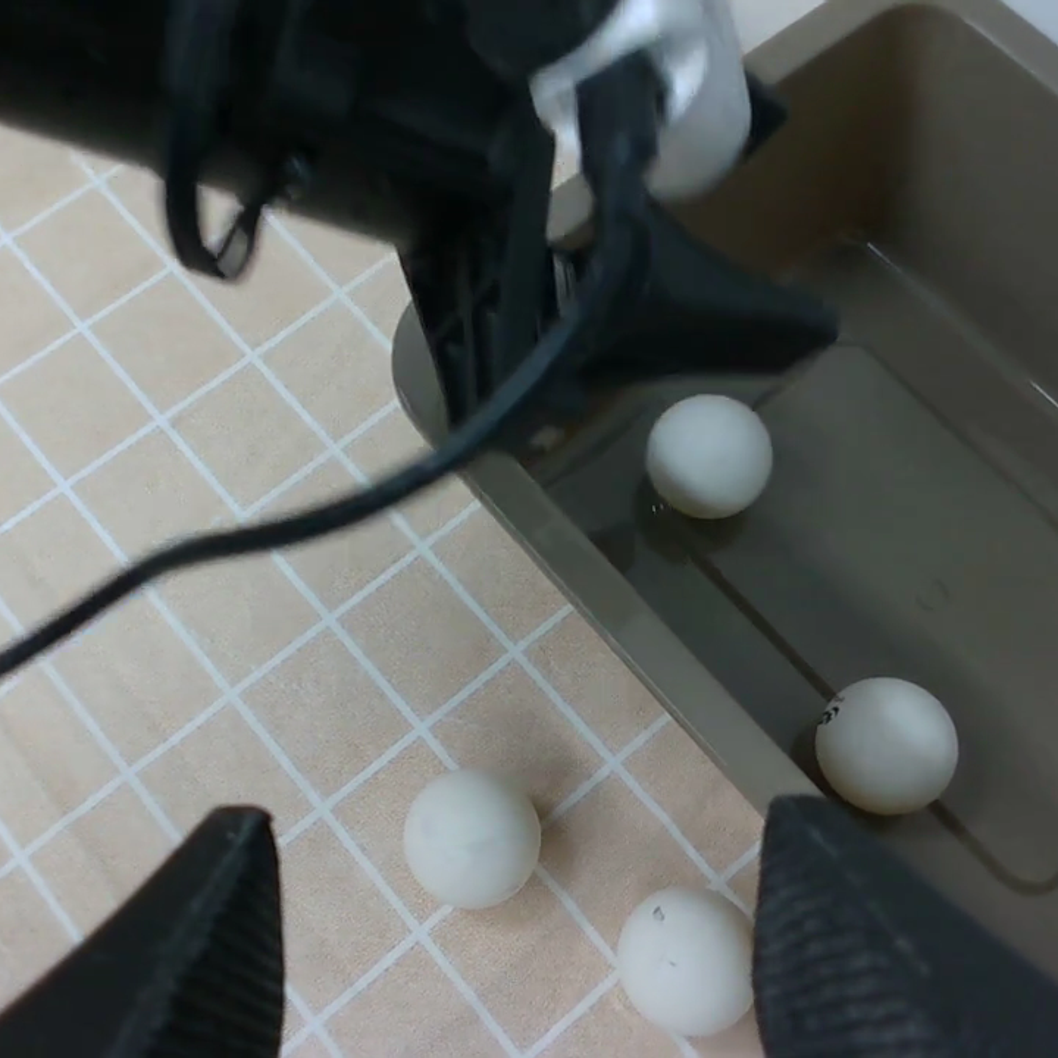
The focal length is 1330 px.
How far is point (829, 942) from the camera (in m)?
0.096
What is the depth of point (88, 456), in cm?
45.8
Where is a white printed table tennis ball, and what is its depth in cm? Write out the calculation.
Location: (888, 732)
Edge pixels: (829, 708), (945, 785)
Apparent size = √((945 - 829)² + (785 - 708)²) = 139 px
True size ≈ 3.8 cm
Distance = focal length · true size / apparent size = 1330 · 3.8 / 139 = 36.4 cm
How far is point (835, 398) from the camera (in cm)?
46.3
